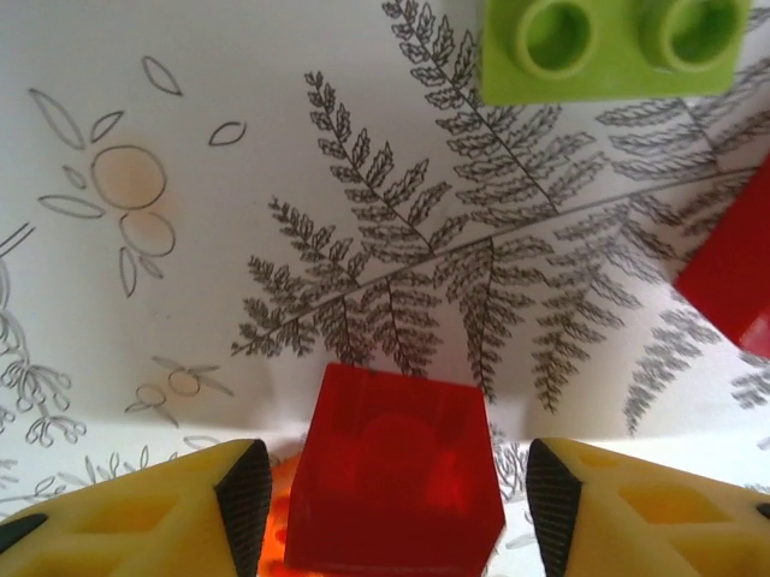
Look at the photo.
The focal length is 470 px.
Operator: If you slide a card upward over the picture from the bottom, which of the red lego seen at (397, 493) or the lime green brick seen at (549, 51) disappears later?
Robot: the lime green brick
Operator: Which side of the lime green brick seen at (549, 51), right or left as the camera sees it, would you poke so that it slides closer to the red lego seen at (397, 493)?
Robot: right
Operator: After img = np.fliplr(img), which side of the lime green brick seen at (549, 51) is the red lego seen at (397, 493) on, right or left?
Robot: right
